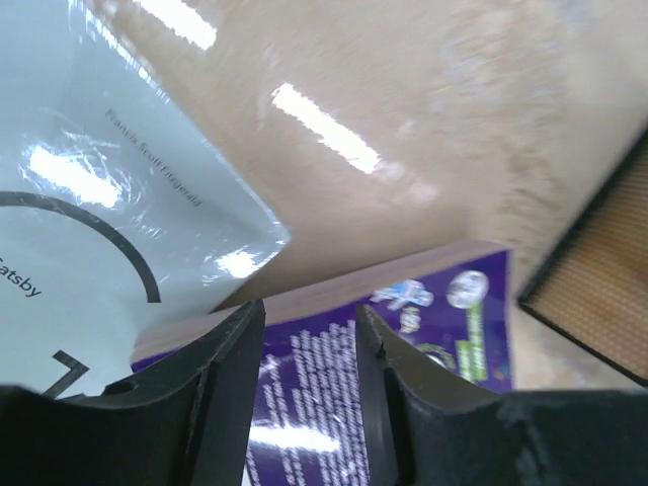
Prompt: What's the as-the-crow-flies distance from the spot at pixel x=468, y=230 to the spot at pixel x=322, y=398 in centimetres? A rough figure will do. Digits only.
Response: 13

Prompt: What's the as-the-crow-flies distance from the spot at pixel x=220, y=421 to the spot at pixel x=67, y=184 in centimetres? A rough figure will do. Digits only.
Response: 13

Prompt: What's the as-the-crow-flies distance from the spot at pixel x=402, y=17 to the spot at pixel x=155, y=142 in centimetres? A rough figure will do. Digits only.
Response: 13

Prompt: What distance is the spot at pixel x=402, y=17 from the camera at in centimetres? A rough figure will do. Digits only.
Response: 19

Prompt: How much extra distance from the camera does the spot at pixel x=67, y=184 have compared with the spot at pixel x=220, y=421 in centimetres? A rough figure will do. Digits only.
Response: 8

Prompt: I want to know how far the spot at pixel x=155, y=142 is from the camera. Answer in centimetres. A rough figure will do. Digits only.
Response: 16

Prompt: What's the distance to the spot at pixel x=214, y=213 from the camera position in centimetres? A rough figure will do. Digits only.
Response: 18

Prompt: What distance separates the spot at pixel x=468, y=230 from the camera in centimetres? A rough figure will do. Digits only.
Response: 25

